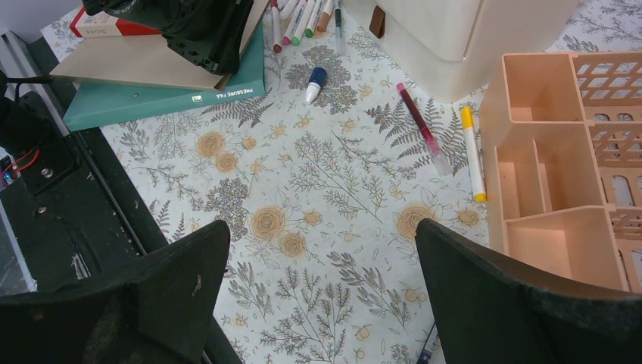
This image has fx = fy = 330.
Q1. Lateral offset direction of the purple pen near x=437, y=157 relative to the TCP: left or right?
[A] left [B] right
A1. [B] right

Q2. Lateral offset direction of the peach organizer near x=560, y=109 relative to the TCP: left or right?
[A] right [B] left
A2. [A] right

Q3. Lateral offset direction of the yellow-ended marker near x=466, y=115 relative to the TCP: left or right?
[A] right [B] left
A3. [A] right

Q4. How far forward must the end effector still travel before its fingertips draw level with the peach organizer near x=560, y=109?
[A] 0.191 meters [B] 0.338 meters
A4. [A] 0.191 meters

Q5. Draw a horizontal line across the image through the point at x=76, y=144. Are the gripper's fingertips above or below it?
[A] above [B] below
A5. [B] below

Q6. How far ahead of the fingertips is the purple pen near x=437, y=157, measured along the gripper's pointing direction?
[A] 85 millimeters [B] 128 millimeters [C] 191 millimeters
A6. [C] 191 millimeters

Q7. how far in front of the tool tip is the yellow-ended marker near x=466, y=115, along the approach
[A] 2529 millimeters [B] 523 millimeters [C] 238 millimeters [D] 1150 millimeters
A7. [C] 238 millimeters

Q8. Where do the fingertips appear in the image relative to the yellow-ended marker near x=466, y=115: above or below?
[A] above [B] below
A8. [B] below

